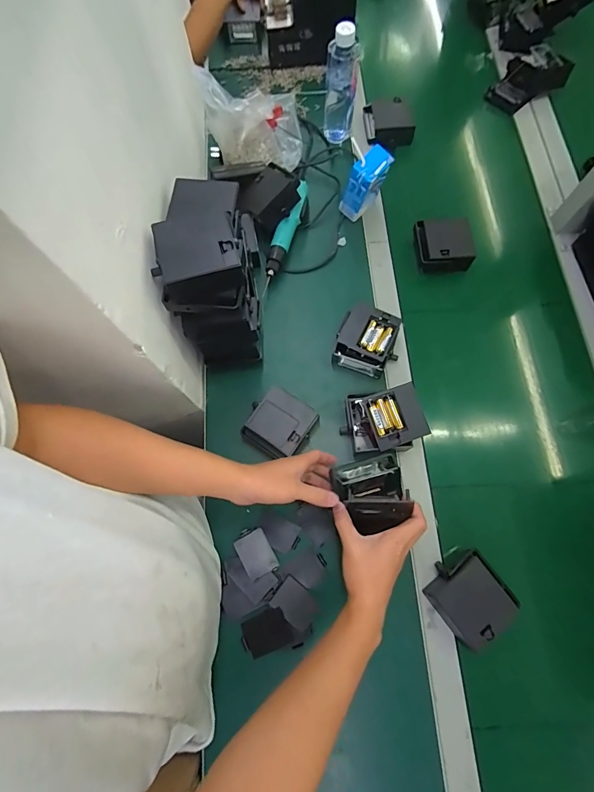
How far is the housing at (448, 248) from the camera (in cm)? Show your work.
Endpoints: (414, 246), (475, 246)
Actual span ≈ 10.8 cm
Apparent span = 475 − 414 = 61 px
Focal length ≈ 380 px
Distance = focal length × actual span ÷ apparent span = 380 × 10.8 ÷ 61 = 67.3 cm
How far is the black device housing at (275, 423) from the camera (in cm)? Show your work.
Endpoints: (296, 397), (261, 452)
Actual span ≈ 9.9 cm
Apparent span = √((296 − 261)² + (452 − 397)²) = 65 px
Distance = focal length × actual span ÷ apparent span = 380 × 9.9 ÷ 65 = 57.9 cm
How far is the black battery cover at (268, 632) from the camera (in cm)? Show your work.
Endpoints: (244, 645), (291, 626)
Actual span ≈ 6.9 cm
Apparent span = √((291 − 244)² + (645 − 626)²) = 51 px
Distance = focal length × actual span ÷ apparent span = 380 × 6.9 ÷ 51 = 51.4 cm
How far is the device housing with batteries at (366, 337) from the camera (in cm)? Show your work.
Endpoints: (378, 309), (357, 372)
Actual span ≈ 10.8 cm
Apparent span = √((378 − 357)² + (372 − 309)²) = 66 px
Distance = focal length × actual span ÷ apparent span = 380 × 10.8 ÷ 66 = 62.2 cm
